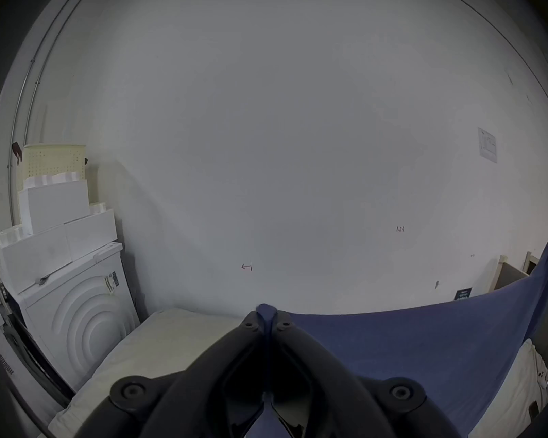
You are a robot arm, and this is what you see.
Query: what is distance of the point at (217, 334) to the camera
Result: 668 millimetres from the camera.
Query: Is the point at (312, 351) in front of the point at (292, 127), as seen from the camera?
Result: yes
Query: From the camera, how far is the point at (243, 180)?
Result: It's roughly 709 millimetres from the lens.
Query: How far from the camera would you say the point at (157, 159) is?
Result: About 715 millimetres.
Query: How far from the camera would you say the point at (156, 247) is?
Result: 796 millimetres or so.
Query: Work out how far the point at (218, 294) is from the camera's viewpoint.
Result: It's 812 millimetres away.
